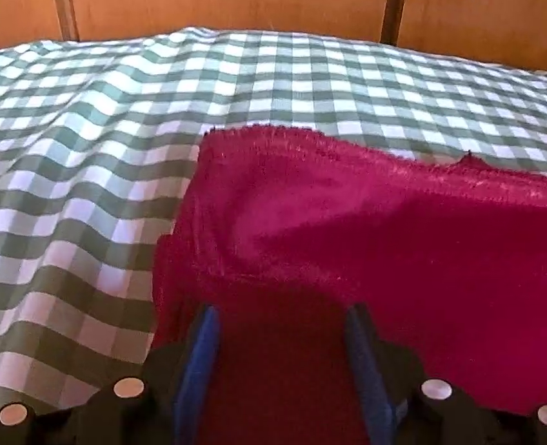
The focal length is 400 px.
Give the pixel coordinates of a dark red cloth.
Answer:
[505, 264]

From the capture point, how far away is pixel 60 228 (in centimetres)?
16.8

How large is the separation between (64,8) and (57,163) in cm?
29.9

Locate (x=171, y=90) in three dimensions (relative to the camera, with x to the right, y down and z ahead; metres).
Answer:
(-0.076, -0.099, 0.279)

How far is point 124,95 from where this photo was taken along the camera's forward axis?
0.275m

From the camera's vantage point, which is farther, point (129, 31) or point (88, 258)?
point (129, 31)

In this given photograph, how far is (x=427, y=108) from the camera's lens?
0.904 feet

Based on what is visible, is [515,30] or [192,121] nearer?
[192,121]

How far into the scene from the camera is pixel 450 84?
0.311 meters

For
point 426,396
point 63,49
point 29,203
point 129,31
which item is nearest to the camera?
point 426,396

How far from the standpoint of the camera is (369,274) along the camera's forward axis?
147 millimetres

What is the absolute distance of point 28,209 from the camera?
0.190 m

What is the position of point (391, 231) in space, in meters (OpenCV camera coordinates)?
(0.049, 0.004, 0.158)

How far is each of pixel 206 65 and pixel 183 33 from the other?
0.081 metres

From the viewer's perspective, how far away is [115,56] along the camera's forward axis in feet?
1.072

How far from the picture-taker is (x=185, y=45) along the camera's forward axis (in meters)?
0.326

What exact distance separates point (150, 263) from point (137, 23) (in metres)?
0.354

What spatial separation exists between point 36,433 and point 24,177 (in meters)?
0.181
